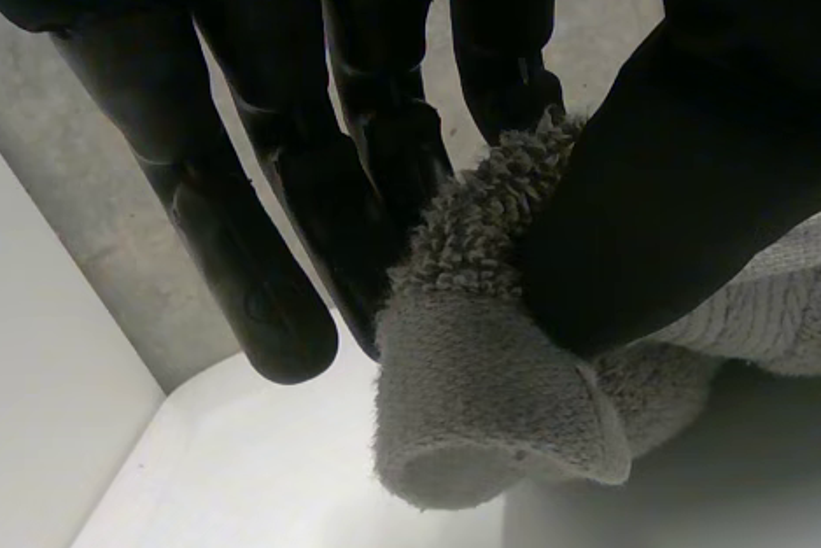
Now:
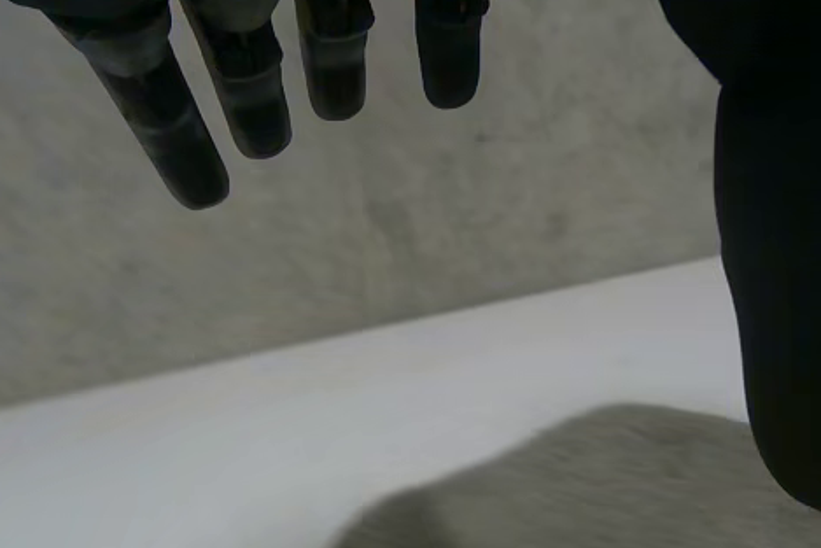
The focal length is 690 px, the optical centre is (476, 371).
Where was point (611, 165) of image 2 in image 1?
out of view
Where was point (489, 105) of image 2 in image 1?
out of view
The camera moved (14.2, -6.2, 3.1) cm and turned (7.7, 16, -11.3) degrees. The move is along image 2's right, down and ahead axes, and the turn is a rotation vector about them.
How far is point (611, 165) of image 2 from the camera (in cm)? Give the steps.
Same point in image 1: out of view, so can't triangulate
Depth by eye ~ 74.2 cm
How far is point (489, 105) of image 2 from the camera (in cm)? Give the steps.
Same point in image 1: out of view, so can't triangulate
Depth by eye ~ 67.6 cm
